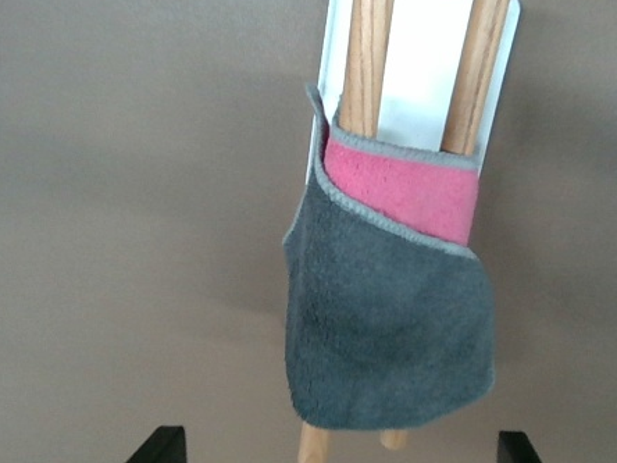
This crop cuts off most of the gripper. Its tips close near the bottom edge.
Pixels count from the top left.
depth of the tray @ [417, 49]
A: 50.5cm B: 29.0cm
Answer: B
The gripper needs to line up with the tray @ [417, 49]; what side-to-side move does that take?
A: right by 3.2cm B: left by 3.2cm
Answer: A
Is the closest approach of the TCP's axis to the cloth @ [391, 313] within 2cm?
A: No B: Yes
Answer: A
How much does the wrist need to advance for the fingertips to be even with the cloth @ [391, 313]?
A: 5.2cm B: 7.3cm
Answer: B
I want to point straight at the tray @ [417, 49]. In my camera view, up or down?
A: down B: up
Answer: B
